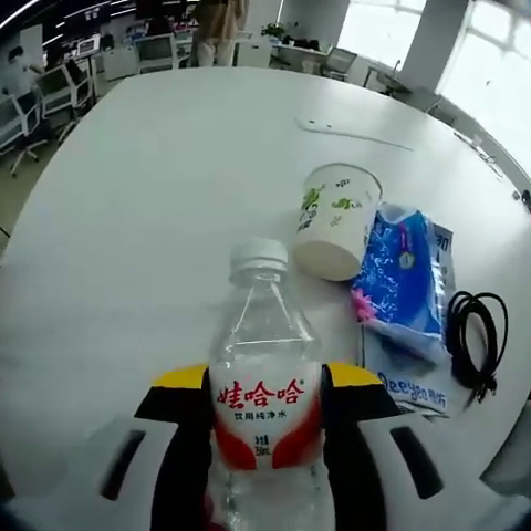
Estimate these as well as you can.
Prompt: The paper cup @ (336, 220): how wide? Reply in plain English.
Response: The real width of the paper cup @ (336, 220) is roughly 5.2 cm.

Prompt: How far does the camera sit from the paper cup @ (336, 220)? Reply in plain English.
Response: The z-distance from the camera to the paper cup @ (336, 220) is 15.1 cm.

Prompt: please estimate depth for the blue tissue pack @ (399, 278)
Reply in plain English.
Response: Seen from the camera, the blue tissue pack @ (399, 278) lies at a depth of 17.1 cm.

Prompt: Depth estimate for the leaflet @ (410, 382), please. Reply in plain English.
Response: The range from the camera to the leaflet @ (410, 382) is 13.2 cm.

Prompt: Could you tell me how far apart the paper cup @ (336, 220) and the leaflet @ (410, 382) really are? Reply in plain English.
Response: In the real scene, the paper cup @ (336, 220) and the leaflet @ (410, 382) are separated by 13.2 cm, point to point.

